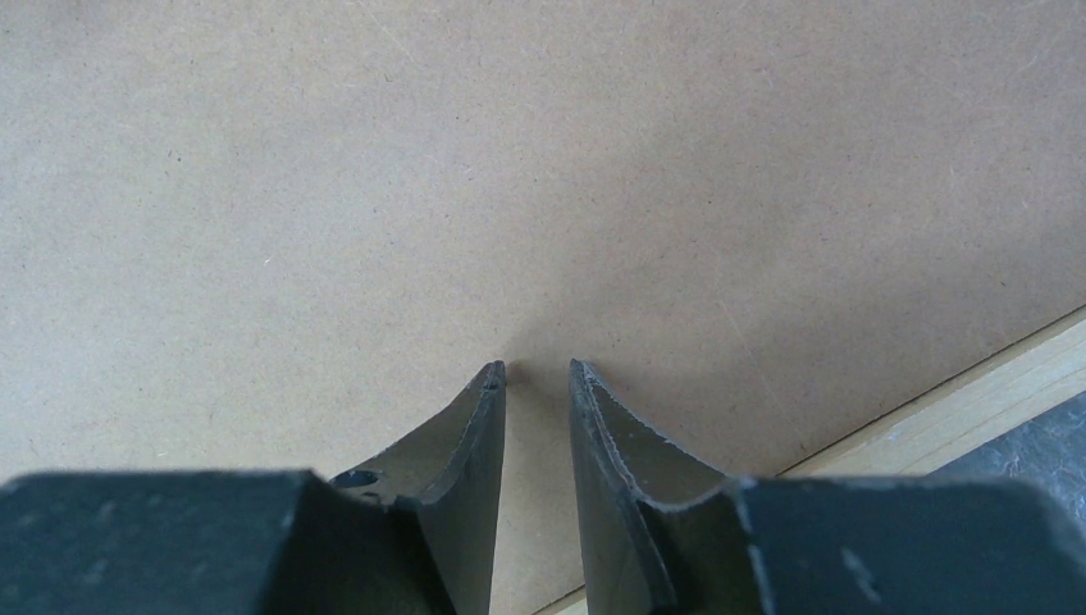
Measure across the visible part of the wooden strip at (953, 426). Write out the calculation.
Actual size: about 1.8 cm
Opposite edges: (933, 390), (967, 452)
Size in pixels = sqrt((967 - 933)^2 + (452 - 390)^2) = 71 px
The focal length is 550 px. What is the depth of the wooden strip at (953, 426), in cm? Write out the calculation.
Distance = focal length * actual size / size in pixels = 550 * 1.8 / 71 = 13.9 cm
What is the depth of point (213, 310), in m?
0.17
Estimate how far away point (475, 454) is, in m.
0.09
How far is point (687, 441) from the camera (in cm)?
15.3
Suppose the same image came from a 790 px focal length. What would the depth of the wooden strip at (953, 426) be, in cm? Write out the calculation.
Distance = focal length * actual size / size in pixels = 790 * 1.8 / 71 = 20.0 cm
